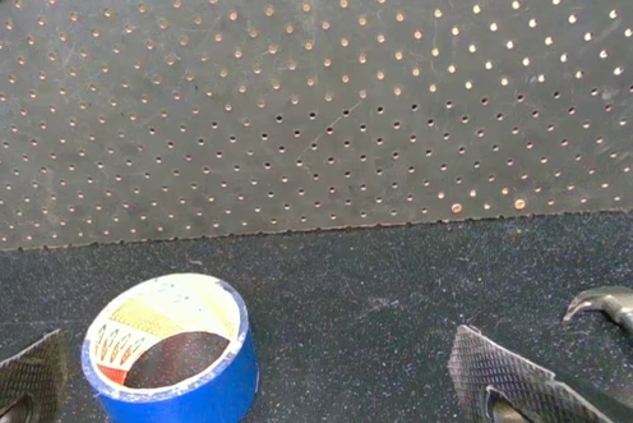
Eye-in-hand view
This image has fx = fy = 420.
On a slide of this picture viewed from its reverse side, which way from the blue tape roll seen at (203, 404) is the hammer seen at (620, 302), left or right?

Left.

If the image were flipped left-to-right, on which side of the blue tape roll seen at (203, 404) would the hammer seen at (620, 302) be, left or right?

Left.

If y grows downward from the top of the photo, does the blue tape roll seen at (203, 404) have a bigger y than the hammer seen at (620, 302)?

Yes.

